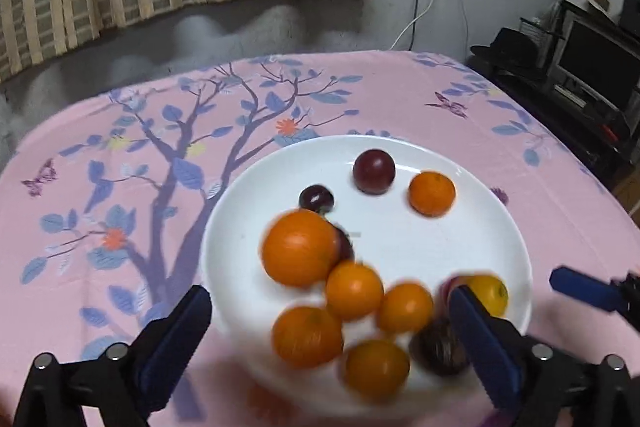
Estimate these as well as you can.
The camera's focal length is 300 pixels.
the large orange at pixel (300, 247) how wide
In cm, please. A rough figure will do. 5 cm
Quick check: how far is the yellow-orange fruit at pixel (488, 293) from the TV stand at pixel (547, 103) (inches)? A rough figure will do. 41 in
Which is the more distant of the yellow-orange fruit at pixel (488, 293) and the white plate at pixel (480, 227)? the white plate
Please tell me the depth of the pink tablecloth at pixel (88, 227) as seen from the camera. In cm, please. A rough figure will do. 23 cm
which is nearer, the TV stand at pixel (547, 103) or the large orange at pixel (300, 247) the large orange
